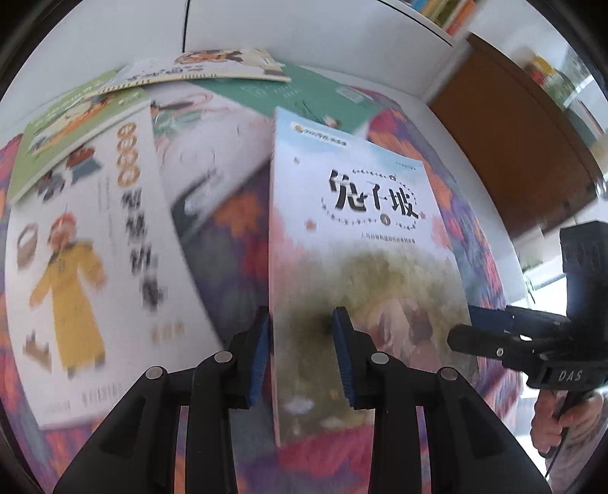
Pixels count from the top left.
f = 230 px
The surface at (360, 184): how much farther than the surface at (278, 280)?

49 millimeters.

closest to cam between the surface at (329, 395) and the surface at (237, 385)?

The surface at (237, 385).

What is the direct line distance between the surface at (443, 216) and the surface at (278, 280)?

180 millimeters.

